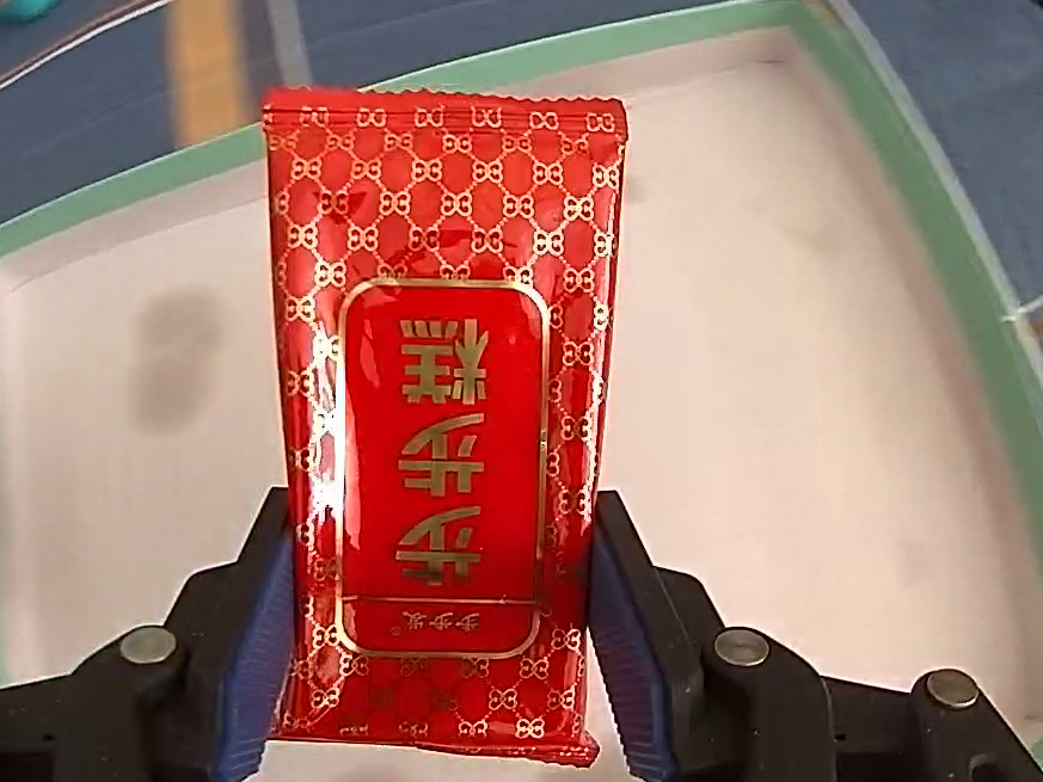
Give your best guess for how wide the long red packet at 445,240 is. In cm, please. Return JSON. Answer: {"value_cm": 4.6}
If I'm looking through this camera, how far away is the long red packet at 445,240? In cm, please. Return JSON. Answer: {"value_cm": 10.2}
